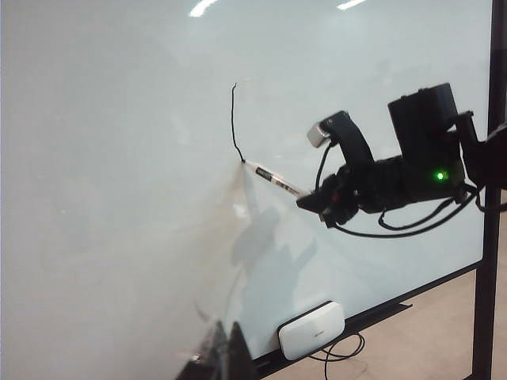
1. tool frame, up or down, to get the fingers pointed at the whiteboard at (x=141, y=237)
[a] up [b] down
[b] down
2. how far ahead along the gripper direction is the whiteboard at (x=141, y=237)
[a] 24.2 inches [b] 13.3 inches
[b] 13.3 inches
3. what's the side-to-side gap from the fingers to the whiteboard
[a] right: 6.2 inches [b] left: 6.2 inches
[b] left: 6.2 inches
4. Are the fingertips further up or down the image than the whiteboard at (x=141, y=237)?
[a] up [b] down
[b] down
